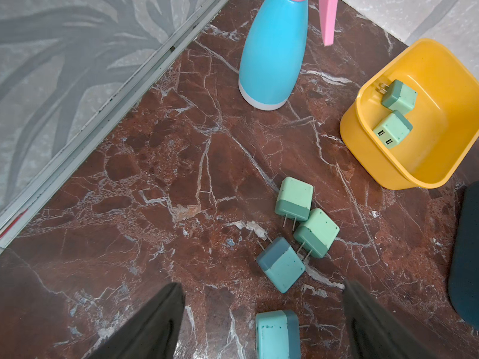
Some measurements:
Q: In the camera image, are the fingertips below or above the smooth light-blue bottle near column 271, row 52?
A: In the camera image, the fingertips are below the smooth light-blue bottle near column 271, row 52.
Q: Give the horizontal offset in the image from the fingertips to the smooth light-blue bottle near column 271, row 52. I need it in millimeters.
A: Estimate: 11 mm to the right.
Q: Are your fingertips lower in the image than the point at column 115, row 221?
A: Yes.
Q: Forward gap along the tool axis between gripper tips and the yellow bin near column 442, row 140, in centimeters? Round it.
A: Still 28 cm.
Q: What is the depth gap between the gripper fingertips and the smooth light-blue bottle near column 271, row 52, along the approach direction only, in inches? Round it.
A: Around 8 in to go.
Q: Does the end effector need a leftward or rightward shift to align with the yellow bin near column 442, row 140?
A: For the yellow bin near column 442, row 140, it's right.
